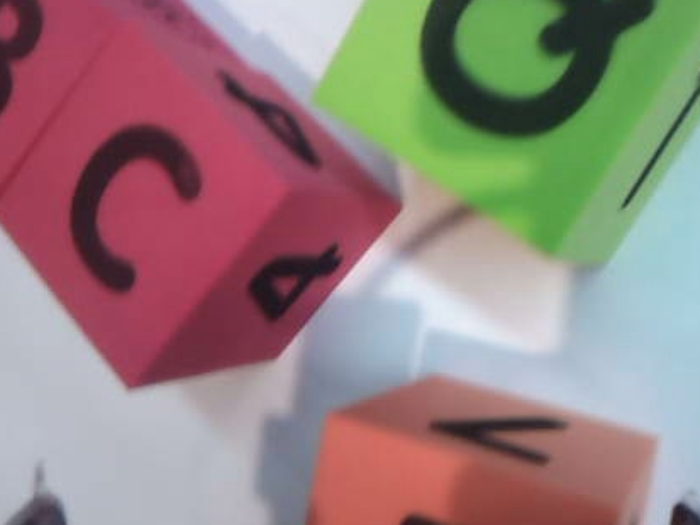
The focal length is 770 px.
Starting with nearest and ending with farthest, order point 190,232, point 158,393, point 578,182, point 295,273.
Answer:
1. point 578,182
2. point 190,232
3. point 295,273
4. point 158,393

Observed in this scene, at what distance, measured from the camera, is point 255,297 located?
0.527 ft

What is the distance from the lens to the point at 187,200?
0.479 feet

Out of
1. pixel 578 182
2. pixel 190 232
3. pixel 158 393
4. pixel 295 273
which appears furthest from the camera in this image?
pixel 158 393

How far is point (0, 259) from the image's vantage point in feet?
0.785

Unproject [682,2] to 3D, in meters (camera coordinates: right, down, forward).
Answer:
(0.048, -0.037, 0.105)

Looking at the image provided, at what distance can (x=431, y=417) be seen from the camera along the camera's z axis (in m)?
0.141

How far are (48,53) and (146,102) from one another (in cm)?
2.7

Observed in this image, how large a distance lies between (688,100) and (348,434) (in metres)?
0.082

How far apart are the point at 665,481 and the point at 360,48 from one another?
0.349 ft

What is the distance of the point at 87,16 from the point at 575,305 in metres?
0.116

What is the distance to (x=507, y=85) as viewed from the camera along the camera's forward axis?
0.117 meters

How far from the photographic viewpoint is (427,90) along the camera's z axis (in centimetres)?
12.4

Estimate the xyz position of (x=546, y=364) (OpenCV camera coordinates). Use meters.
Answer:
(0.043, 0.022, 0.166)

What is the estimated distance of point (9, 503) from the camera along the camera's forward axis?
23.7 centimetres

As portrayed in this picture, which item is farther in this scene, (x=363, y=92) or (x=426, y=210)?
(x=426, y=210)

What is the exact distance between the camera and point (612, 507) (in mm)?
111

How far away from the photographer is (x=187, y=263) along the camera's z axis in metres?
0.146

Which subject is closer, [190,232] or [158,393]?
[190,232]

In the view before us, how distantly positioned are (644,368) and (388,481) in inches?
2.50

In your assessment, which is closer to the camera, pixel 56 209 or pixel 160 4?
pixel 56 209

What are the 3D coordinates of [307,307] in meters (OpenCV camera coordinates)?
(-0.010, 0.011, 0.186)

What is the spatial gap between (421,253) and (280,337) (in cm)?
3.9
